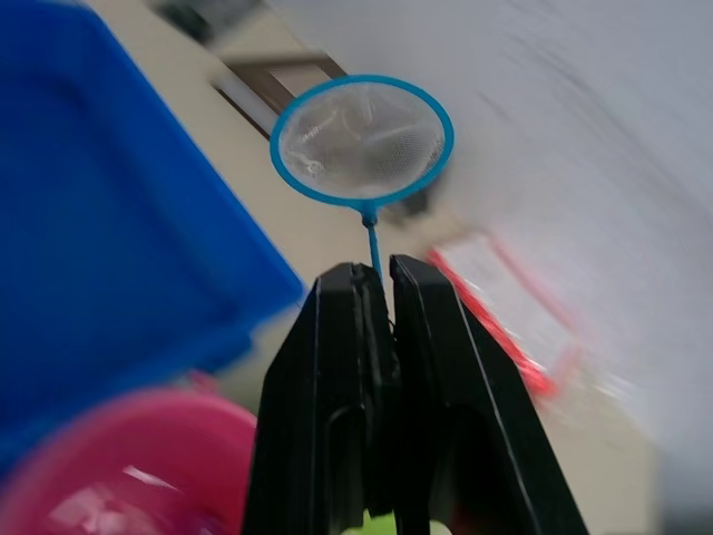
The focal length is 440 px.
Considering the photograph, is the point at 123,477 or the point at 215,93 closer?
the point at 123,477

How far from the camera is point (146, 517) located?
8.23 inches

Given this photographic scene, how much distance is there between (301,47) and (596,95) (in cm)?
45.2

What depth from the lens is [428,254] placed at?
1.757 feet

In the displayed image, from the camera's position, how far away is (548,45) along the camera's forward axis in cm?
57.7

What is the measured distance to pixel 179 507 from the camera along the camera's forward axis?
22.0 cm

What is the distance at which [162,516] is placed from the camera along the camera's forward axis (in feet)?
0.699

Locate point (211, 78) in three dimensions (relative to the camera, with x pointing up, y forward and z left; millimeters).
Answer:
(227, 531, 178)

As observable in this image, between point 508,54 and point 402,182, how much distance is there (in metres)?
0.543

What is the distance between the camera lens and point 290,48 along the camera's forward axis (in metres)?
0.698

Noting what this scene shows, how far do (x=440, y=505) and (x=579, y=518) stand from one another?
2.0cm

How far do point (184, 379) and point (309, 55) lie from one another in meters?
0.619

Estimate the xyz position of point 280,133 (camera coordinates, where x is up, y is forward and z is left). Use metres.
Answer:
(0.053, 0.178, 0.031)

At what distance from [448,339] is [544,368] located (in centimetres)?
49.6

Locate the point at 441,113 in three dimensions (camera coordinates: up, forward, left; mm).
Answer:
(61, 178, -35)

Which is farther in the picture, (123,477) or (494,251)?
(494,251)

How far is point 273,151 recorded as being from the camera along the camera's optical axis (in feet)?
0.564

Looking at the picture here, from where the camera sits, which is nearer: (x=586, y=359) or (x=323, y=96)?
(x=323, y=96)

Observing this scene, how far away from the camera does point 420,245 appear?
54.1cm

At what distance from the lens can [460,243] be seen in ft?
1.911

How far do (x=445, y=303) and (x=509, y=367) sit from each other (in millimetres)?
14
